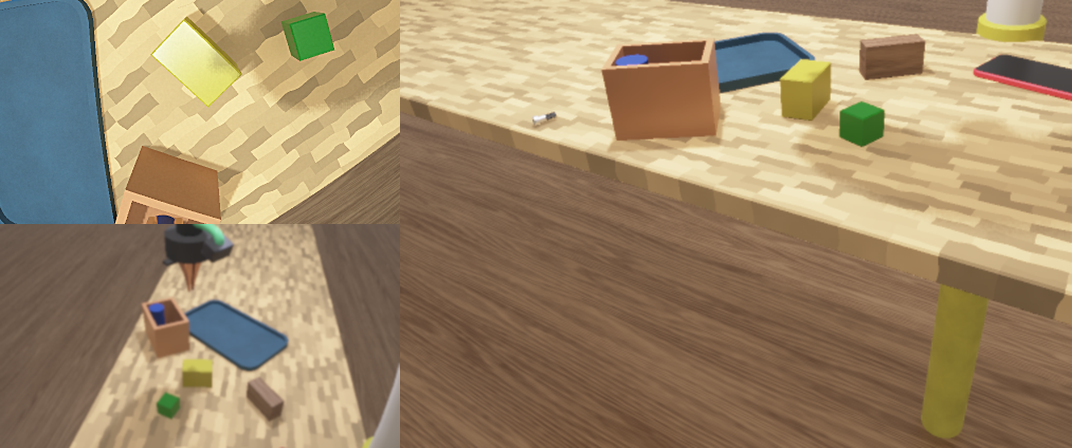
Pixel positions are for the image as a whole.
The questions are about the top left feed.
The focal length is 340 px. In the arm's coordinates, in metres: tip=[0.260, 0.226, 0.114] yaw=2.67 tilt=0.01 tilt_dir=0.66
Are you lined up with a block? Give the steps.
Block: at (197, 61)
Where the gripper would land: (188, 81)
Error right in the picture ≈ 0.008 m
Error up in the picture ≈ 0.026 m
Picture right, in the arm's axes = (cos(yaw), sin(yaw)) = (cos(2.67), sin(2.67)) = (-0.891, 0.454)
Picture up, in the arm's axes = (-sin(yaw), cos(yaw)) = (-0.454, -0.891)
Move = error right · picture right + error up · picture up = 0.008 · (-0.891, 0.454) + 0.026 · (-0.454, -0.891) = (-0.019, -0.020) m
Goal = tip + move = (0.260, 0.226) + (-0.019, -0.020) = (0.241, 0.206) m
Length of the move = √((-0.019)² + (-0.020)²) = 0.028 m
Lined up (within 0.02 m)? 0.028 ≥ 0.02, so no
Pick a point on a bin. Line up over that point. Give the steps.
Bin: at (168, 193)
Where the gripper would land: (188, 81)
Error right in the picture ≈ -0.013 m
Error up in the picture ≈ -0.077 m
Picture right, in the arm's axes = (cos(yaw), sin(yaw)) = (cos(2.67), sin(2.67)) = (-0.891, 0.454)
Picture up, in the arm's axes = (-sin(yaw), cos(yaw)) = (-0.454, -0.891)
Move = error right · picture right + error up · picture up = -0.013 · (-0.891, 0.454) + (-0.077) · (-0.454, -0.891) = (0.047, 0.063) m
Goal = tip + move = (0.260, 0.226) + (0.047, 0.063) = (0.307, 0.289) m
Length of the move = √(0.047² + 0.063²) = 0.079 m
Lined up before the move (within 0.02 m)? 0.079 ≥ 0.02, so no
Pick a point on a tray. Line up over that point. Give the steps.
Tray: at (36, 115)
Where the gripper would land: (188, 81)
Error right in the picture ≈ -0.156 m
Error up in the picture ≈ -0.036 m
Picture right, in the arm's axes = (cos(yaw), sin(yaw)) = (cos(2.67), sin(2.67)) = (-0.891, 0.454)
Picture up, in the arm's axes = (-sin(yaw), cos(yaw)) = (-0.454, -0.891)
Move = error right · picture right + error up · picture up = -0.156 · (-0.891, 0.454) + (-0.036) · (-0.454, -0.891) = (0.155, -0.039) m
Goal = tip + move = (0.260, 0.226) + (0.155, -0.039) = (0.415, 0.187) m
Length of the move = √(0.155² + (-0.039)²) = 0.160 m
Lined up before the move (within 0.02 m)? 0.160 ≥ 0.02, so no
